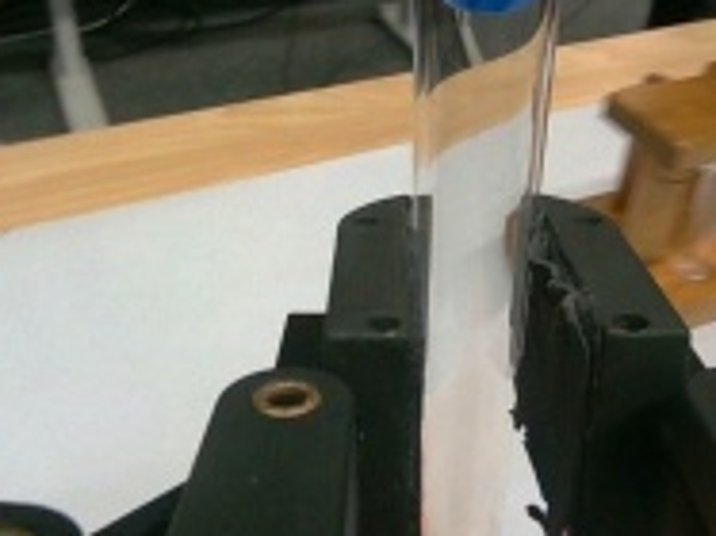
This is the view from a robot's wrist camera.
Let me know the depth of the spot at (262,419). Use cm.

7.1

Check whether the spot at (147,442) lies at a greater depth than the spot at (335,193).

nope

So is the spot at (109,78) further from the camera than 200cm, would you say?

nope

